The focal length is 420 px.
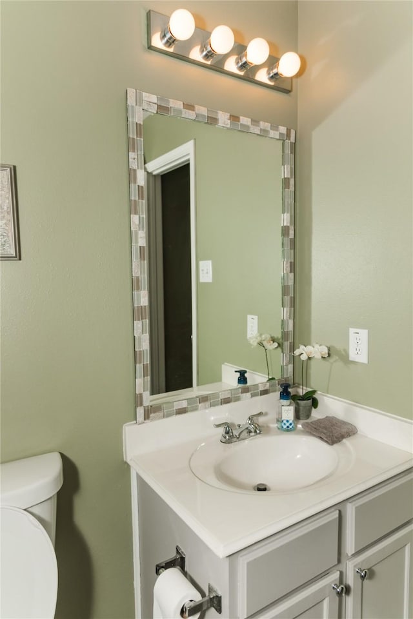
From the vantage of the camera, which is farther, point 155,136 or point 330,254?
point 330,254

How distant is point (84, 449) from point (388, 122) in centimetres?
138

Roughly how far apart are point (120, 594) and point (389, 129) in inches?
67.1

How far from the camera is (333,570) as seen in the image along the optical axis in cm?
111

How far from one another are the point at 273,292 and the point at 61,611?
4.10 feet

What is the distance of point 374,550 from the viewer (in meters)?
1.20

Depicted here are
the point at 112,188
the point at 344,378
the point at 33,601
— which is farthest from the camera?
the point at 344,378

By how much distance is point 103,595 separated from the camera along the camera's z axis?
130 centimetres

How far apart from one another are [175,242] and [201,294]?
20 centimetres

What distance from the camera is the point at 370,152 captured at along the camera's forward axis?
1.38 metres

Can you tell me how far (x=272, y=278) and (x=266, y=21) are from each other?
944 mm

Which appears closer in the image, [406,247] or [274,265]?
[406,247]

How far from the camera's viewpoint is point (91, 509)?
126 centimetres

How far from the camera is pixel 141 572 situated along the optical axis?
134 cm

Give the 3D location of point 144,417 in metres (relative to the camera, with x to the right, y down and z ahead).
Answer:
(-0.20, 0.34, 1.32)

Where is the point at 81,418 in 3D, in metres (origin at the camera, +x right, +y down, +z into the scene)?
(-0.37, 0.32, 1.23)

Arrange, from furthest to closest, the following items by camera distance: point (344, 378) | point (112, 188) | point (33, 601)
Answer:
point (344, 378), point (112, 188), point (33, 601)

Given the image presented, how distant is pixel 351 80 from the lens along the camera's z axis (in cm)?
142

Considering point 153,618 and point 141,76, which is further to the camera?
point 141,76

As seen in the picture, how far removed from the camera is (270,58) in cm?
150

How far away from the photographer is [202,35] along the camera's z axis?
1341 mm

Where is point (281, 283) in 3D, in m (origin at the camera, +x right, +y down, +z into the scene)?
(0.30, -0.10, 1.65)

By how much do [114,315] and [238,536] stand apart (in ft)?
2.26
